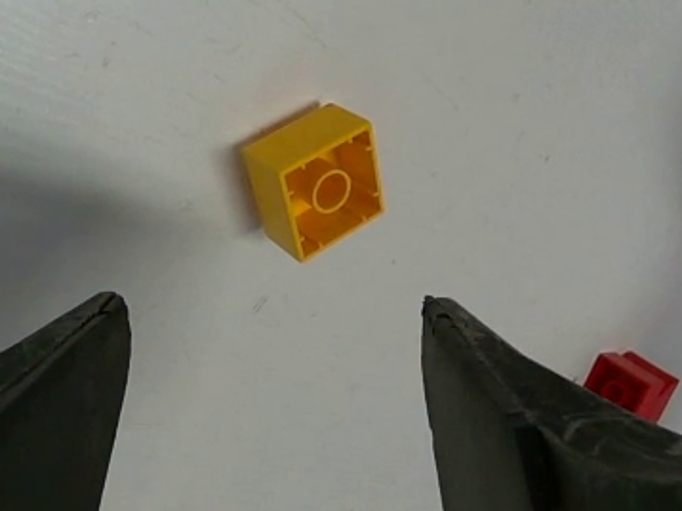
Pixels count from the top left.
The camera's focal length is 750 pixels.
the small yellow square plastic brick offset left or right ... 0.3 inches to the right
the small yellow square plastic brick depth estimate ... 8.1 inches
